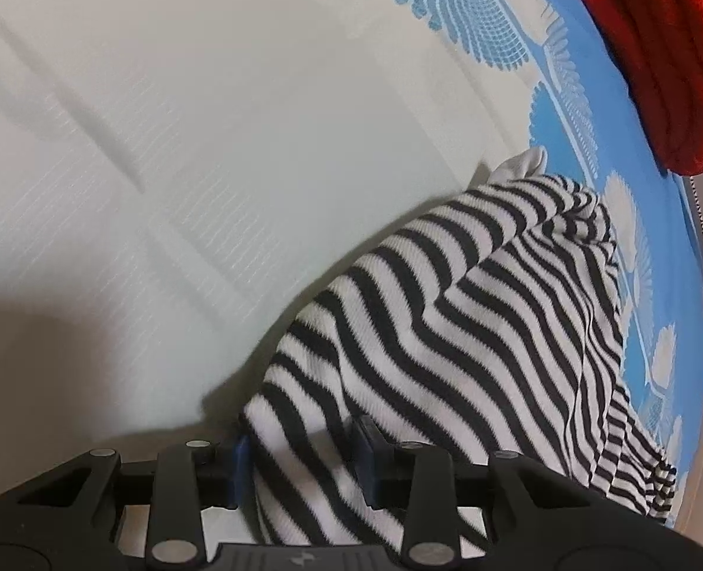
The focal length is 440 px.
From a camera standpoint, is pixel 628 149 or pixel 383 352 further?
pixel 628 149

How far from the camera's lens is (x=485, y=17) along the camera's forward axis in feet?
0.964

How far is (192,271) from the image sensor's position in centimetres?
14.3

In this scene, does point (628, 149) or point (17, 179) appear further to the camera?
point (628, 149)

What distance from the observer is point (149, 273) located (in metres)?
0.134

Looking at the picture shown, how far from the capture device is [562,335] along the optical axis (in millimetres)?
202

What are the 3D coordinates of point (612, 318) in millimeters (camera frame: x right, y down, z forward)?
(169, 18, 246)

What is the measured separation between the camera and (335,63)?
19.2 centimetres

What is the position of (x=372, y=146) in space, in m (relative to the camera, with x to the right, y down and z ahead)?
(0.011, -0.066, 0.201)

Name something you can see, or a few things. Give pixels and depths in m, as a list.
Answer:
- bed cover (82, 162): 0.121 m
- black-and-white striped garment (465, 338): 0.177 m

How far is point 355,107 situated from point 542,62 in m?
0.274

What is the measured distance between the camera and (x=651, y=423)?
1.703ft

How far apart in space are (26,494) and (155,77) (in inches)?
5.61

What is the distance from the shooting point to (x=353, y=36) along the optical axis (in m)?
0.201

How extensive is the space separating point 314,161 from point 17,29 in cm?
13.5

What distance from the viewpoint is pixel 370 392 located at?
15.9 centimetres

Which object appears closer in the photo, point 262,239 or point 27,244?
point 27,244

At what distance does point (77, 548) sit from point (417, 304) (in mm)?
143
